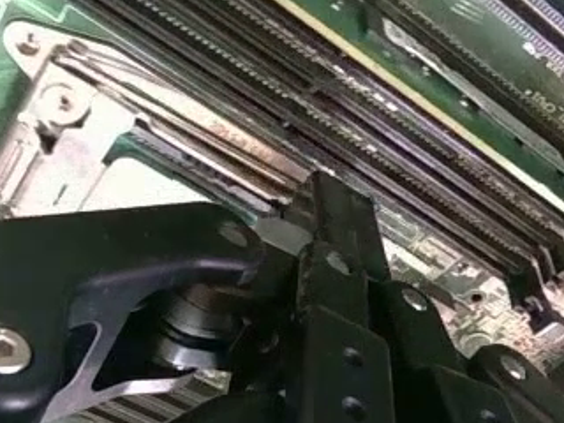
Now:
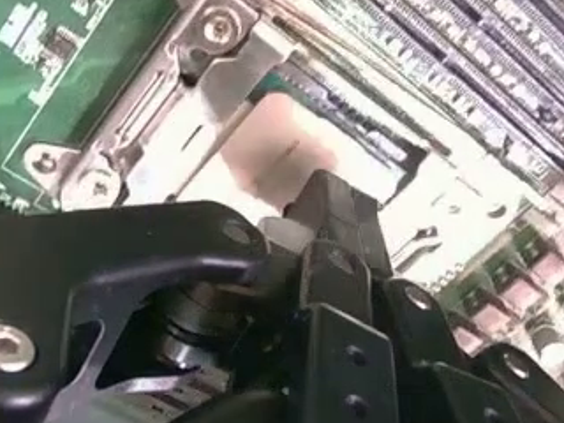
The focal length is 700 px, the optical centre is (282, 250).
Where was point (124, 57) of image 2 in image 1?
out of view
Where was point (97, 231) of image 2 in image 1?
on the gripper
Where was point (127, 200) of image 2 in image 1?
hidden
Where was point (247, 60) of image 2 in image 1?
[96, 128]
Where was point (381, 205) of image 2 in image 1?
hidden
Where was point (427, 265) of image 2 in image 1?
hidden
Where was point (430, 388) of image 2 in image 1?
on the gripper
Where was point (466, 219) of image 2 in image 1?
hidden
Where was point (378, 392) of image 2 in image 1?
on the gripper
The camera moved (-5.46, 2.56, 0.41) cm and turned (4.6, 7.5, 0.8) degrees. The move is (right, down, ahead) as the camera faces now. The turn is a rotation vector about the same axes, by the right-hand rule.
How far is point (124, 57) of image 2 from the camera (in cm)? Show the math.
In image 1: out of view, so can't triangulate
Estimated depth ≈ 15.0 cm
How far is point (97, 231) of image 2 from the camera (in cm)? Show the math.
In image 1: it moves with the camera, so can't triangulate
Estimated depth ≈ 9.6 cm
